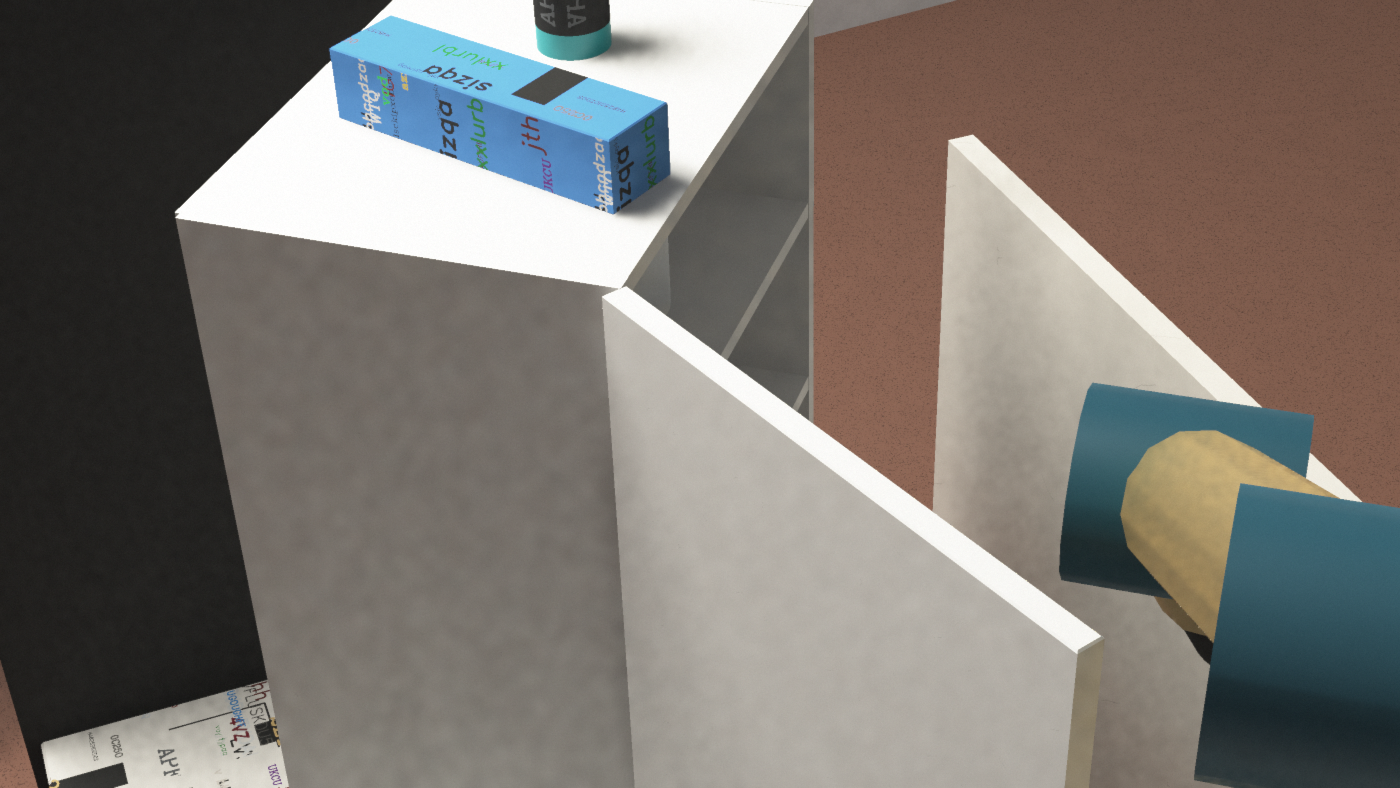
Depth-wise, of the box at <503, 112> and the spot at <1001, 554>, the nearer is the box at <503, 112>.
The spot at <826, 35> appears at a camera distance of 12.3 ft.
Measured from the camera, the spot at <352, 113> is 3.7 ft away.
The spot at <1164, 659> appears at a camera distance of 4.7 ft.
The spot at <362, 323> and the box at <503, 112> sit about 0.4 ft from each other.
